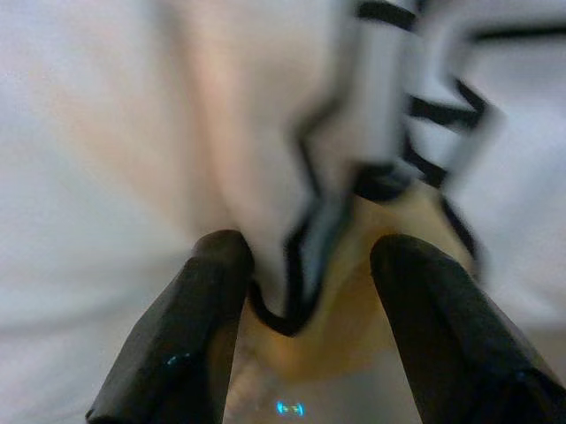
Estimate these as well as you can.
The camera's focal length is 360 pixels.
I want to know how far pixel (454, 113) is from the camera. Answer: around 3.5 in
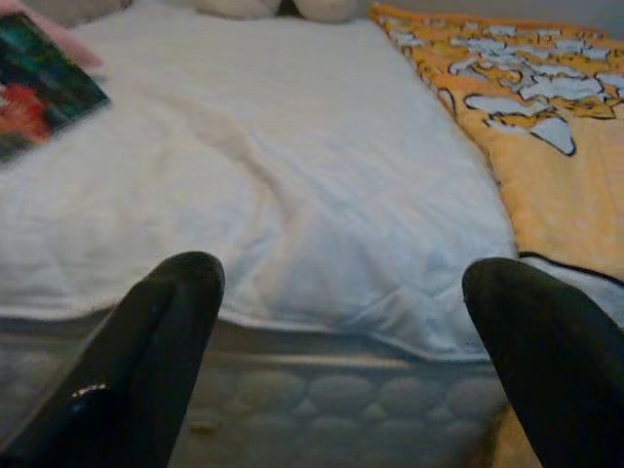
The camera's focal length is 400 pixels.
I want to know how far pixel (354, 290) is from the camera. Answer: around 14.5 in
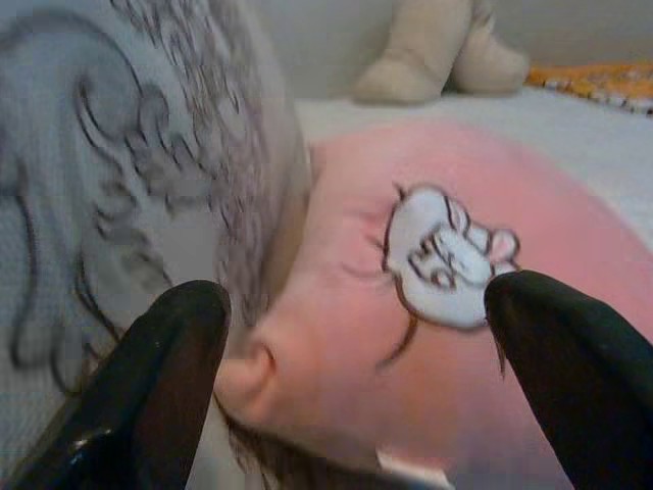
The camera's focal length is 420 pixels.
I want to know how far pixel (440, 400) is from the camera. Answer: around 6.0 in
